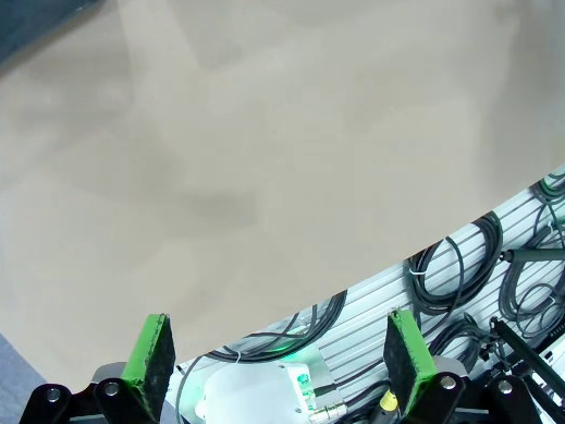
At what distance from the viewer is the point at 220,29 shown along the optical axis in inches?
9.37

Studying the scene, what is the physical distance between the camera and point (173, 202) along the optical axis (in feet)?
0.913

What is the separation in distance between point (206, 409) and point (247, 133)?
0.435 m

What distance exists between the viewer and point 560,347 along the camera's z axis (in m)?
0.708

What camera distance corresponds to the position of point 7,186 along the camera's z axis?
239 millimetres

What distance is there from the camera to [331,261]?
334 millimetres

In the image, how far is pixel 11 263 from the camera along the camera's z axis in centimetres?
26.2

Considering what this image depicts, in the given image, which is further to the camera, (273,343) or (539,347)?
(539,347)

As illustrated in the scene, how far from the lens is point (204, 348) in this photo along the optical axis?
33.9cm

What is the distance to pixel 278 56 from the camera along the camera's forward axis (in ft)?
0.834

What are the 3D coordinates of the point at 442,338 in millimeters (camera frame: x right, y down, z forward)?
(271, 212, 604)

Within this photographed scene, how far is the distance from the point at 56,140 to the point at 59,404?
8.25 inches

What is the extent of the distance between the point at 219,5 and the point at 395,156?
0.178m

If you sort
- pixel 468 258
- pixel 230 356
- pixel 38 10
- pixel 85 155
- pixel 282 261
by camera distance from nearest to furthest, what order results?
pixel 38 10, pixel 85 155, pixel 282 261, pixel 230 356, pixel 468 258

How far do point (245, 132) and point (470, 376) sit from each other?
73.0 cm

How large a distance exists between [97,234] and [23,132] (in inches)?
3.73

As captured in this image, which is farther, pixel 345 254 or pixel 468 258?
pixel 468 258

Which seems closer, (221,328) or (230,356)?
(221,328)

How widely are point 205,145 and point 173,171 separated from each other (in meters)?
0.029

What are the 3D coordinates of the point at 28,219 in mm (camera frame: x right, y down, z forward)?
(-190, 6, 253)

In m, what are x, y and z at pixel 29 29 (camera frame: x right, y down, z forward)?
(-0.156, -0.114, 0.190)

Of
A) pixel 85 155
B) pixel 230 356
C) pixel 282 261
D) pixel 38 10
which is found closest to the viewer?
pixel 38 10

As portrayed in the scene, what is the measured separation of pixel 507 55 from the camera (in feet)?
0.972
